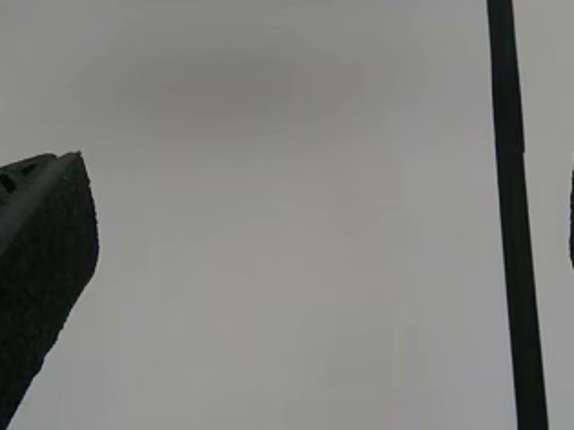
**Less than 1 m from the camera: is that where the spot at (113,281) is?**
yes

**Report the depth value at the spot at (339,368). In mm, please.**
around 421 mm

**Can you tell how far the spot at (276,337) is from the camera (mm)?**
around 430 mm

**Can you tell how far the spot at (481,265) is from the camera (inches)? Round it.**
around 17 in

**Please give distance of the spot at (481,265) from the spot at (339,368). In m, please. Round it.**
around 0.10 m

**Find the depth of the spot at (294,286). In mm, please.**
around 438 mm

